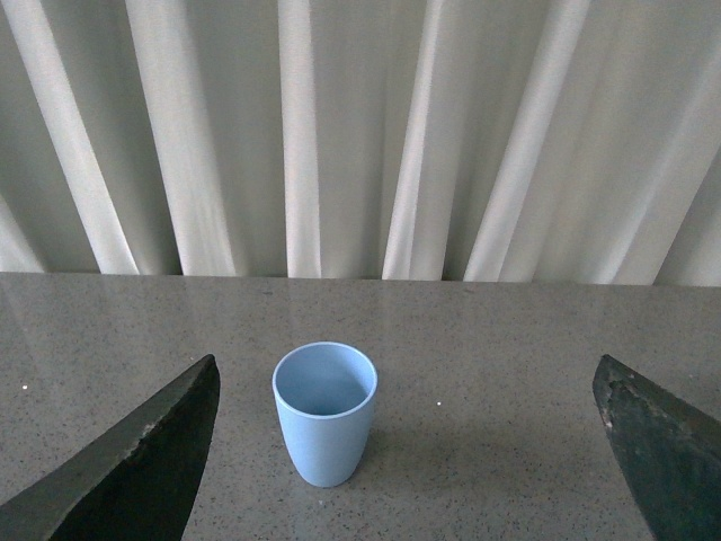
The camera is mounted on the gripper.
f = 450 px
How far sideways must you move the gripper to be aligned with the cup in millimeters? left: 40 millimeters
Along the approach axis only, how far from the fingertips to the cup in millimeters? 215 millimeters
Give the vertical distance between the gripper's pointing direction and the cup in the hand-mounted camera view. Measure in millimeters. down: 202 millimeters
